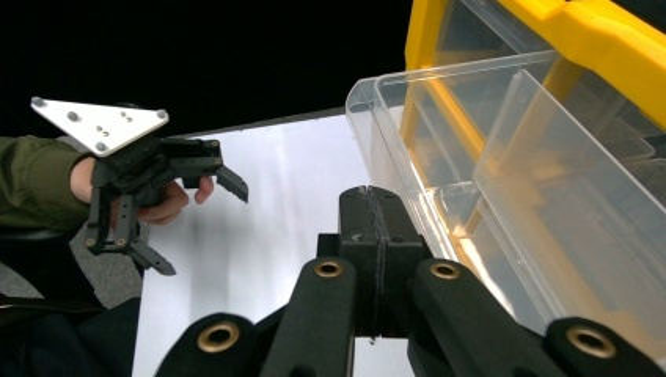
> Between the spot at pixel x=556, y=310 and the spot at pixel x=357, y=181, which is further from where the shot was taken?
The spot at pixel x=357, y=181
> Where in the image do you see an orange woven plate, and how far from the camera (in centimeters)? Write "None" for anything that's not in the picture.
None
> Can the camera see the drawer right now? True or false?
True
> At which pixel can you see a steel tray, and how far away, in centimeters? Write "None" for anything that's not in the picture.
None
